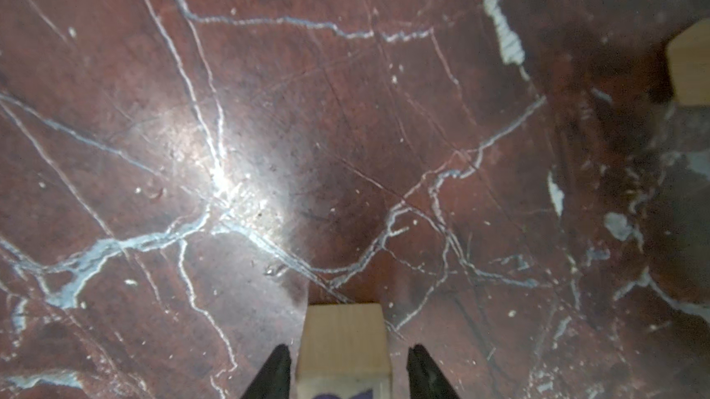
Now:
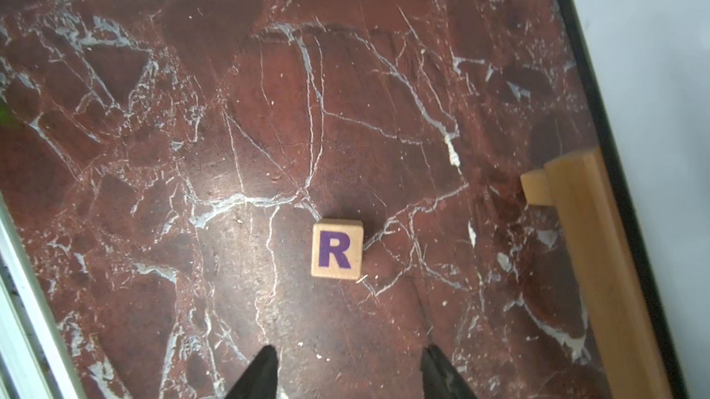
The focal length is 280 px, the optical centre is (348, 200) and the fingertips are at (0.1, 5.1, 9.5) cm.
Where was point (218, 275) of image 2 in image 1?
[140, 363]
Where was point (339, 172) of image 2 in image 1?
[273, 147]
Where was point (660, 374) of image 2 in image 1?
out of view
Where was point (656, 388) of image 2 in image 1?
out of view
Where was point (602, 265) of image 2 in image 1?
out of view
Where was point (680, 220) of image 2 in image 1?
out of view
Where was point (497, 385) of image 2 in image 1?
[599, 393]
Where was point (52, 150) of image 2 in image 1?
out of view
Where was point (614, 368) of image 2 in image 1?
out of view
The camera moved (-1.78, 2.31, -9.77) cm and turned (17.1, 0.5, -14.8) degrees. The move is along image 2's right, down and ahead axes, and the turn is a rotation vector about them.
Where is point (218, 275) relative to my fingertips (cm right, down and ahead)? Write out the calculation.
In image 1: (140, 363)
Lens distortion: small
With the camera's turn undone = (140, 363) rotated by (-17.1, -0.5, 14.8) degrees = (32, 421)
Parallax in x = 32 - 218 = -186 px
Pixels from centre = 32 - 348 = -316 px
Depth = (focal length · move right - pixels from centre · move ahead) / parallax = (280 · (-1.78) - (-316) · (-9.77)) / (-186) = (-498.4 - 3087.32) / (-186) = -3585.72 / (-186) = 19.3 cm
Right of the camera ≈ -9.0 cm
Down from the camera ≈ 4.9 cm
From the fingertips = (right, down, depth) - fingertips = (-9.0, 4.9, 19.3) - (0.1, 5.1, 9.5) = (-9.1, -0.2, 9.8) cm
Is that point where the fingertips would close? no
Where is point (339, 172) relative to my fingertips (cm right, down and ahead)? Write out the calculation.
In image 1: (273, 147)
Lens distortion: small
With the camera's turn undone = (273, 147) rotated by (-17.1, -0.5, 14.8) degrees = (277, 213)
Parallax in x = 277 - 339 = -62 px
Pixels from centre = 277 - 348 = -71 px
Depth = (focal length · move right - pixels from centre · move ahead) / parallax = (280 · (-1.78) - (-71) · (-9.77)) / (-62) = (-498.4 - 693.67) / (-62) = -1192.07 / (-62) = 19.2 cm
Right of the camera = (x - centre x) · depth / focal length = (339 - 348) · 19.2 / 280 = -0.6 cm
Down from the camera = (y - centre y) · depth / focal length = (172 - 200) · 19.2 / 280 = -1.9 cm
From the fingertips = (right, down, depth) - fingertips = (-0.6, -1.9, 19.2) - (0.1, 5.1, 9.5) = (-0.7, -7.0, 9.7) cm
Is that point where the fingertips would close? no
